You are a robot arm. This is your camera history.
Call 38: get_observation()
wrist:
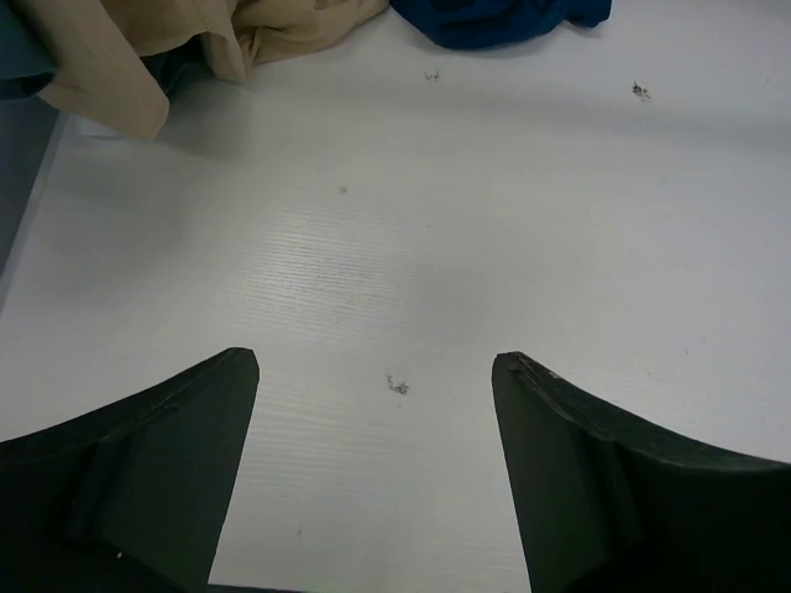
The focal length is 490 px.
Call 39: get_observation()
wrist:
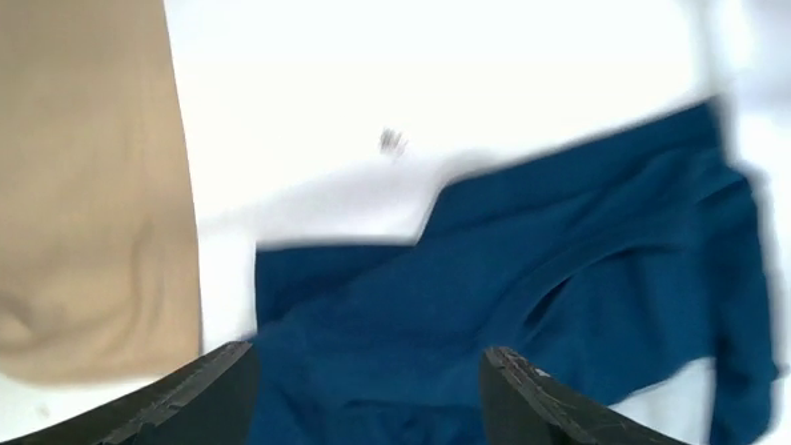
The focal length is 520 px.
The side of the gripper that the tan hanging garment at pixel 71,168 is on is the left.
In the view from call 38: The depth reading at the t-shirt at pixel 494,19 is 41.4cm.
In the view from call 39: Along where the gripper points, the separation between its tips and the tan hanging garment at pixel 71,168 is 19.4cm.
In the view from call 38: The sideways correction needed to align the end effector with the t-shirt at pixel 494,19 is 9.4cm to the right.
